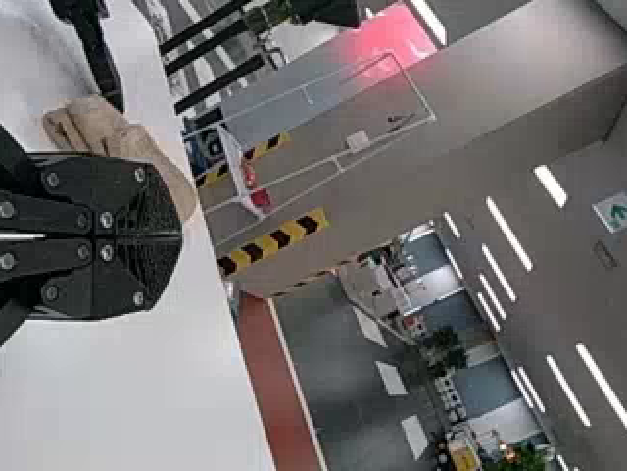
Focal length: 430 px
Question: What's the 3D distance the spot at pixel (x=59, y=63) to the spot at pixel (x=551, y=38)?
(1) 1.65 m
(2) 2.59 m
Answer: 2

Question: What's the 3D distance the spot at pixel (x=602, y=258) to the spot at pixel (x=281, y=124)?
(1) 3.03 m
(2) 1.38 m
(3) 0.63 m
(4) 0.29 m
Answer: 1

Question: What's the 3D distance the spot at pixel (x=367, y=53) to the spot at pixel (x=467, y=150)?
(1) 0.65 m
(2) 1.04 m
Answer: 2

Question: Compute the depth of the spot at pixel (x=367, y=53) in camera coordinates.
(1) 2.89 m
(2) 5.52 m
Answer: 1

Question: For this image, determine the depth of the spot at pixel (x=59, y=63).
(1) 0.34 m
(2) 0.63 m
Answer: 2

